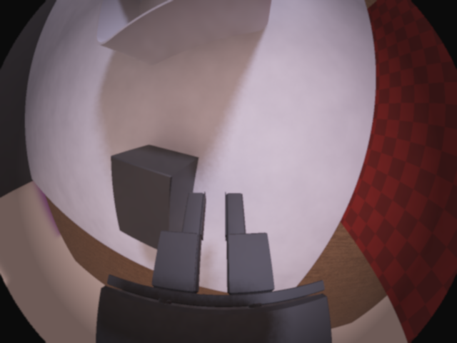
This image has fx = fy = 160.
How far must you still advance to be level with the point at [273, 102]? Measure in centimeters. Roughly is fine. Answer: Roughly 6 cm.
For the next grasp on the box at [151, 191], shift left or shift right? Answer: Confirmed: left.
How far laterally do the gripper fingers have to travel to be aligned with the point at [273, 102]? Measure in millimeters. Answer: Approximately 48 mm to the right.
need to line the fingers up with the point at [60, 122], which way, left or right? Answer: My answer: left.
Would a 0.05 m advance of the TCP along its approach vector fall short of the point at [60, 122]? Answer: yes
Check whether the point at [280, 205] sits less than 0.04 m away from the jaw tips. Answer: no
